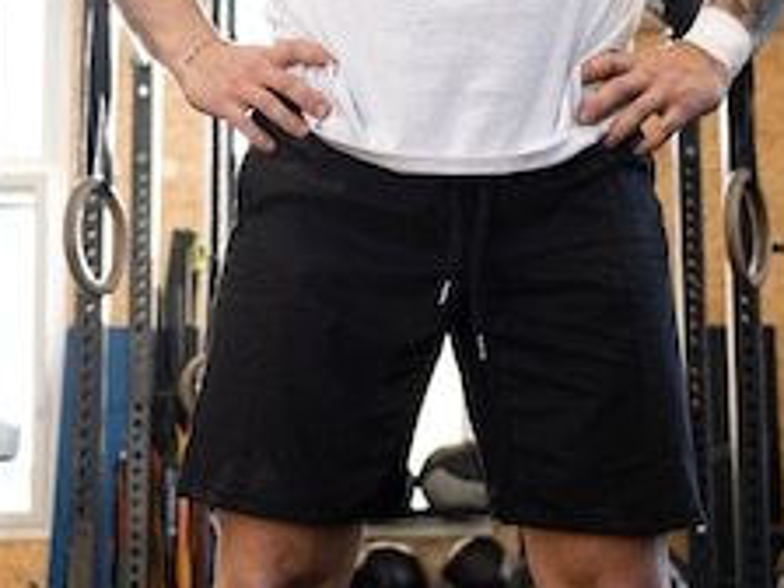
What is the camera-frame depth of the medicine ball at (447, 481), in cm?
677.7
